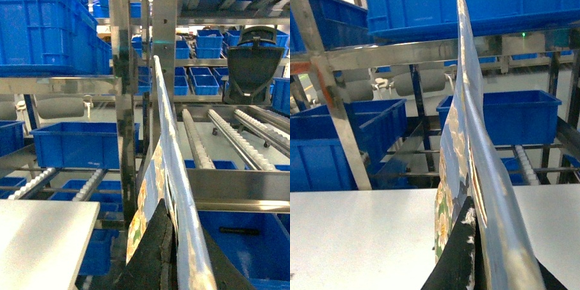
is pixel (392, 245) more distant from the lens than pixel (331, 161) -> Nope
Is pixel (524, 0) or the pale grey table located at (338, 238) the nearer one? -> Pixel (524, 0)
How much extra distance from the camera does pixel (425, 113) have compared with pixel (522, 131)? Use mm. -> ~332 mm
Less than 200 mm from the camera: is that where pixel (555, 205) is? -> Nope
From this vantage point, how far off is pixel (391, 218)? Use mm. -> ~573 mm
